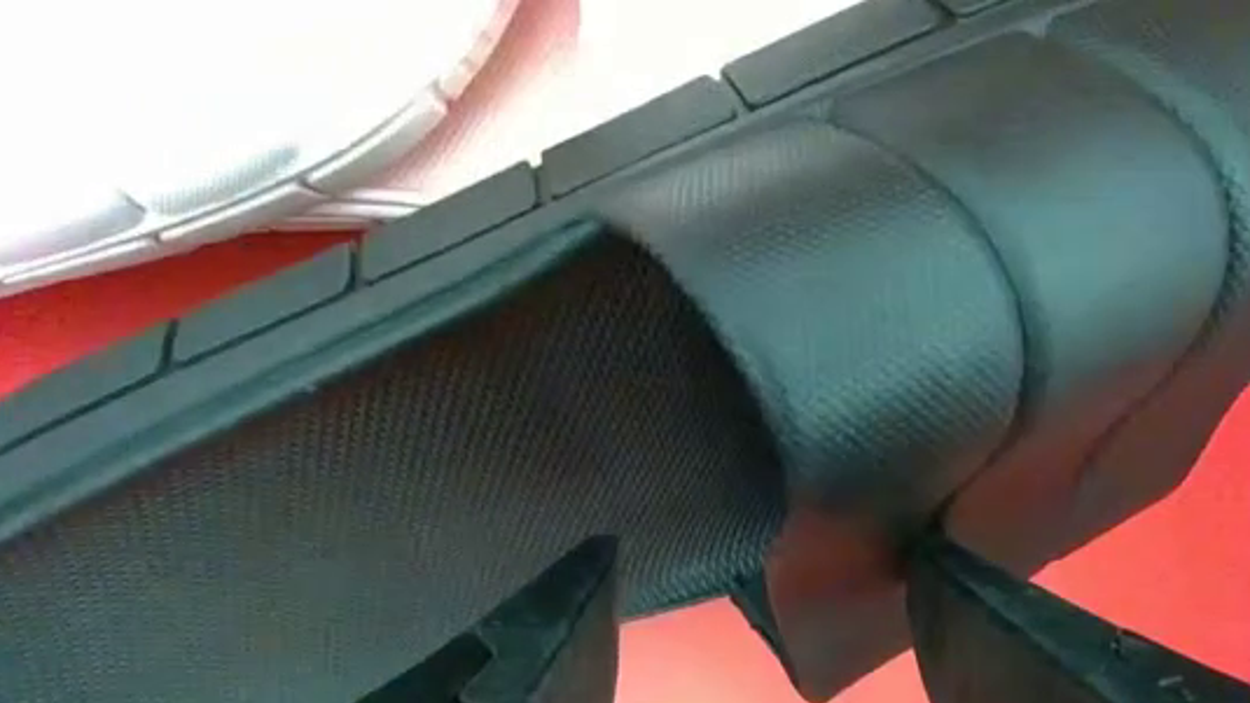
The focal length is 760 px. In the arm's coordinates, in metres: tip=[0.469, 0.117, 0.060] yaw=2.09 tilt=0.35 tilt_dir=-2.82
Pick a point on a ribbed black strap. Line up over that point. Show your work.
Ribbed black strap: at (921, 304)
Spot straight below the gripper: (762, 559)
Offset right in the picture ~ 0.014 m
Offset up in the picture ~ 0.032 m
Picture right, in the arm's axes = (cos(yaw), sin(yaw)) = (cos(2.09), sin(2.09)) = (-0.496, 0.868)
Picture up, in the arm's axes = (-sin(yaw), cos(yaw)) = (-0.868, -0.496)
Move = offset right * picture right + offset up * picture up = 0.014 * (-0.496, 0.868) + 0.032 * (-0.868, -0.496) = (-0.035, -0.004) m
Target = tip + move = (0.469, 0.117) + (-0.035, -0.004) = (0.434, 0.113) m
Length of the move = sqrt((-0.035)**2 + (-0.004)**2) = 0.035 m
Lined up before moving (within 0.02 m)? 0.035 >= 0.02, so no
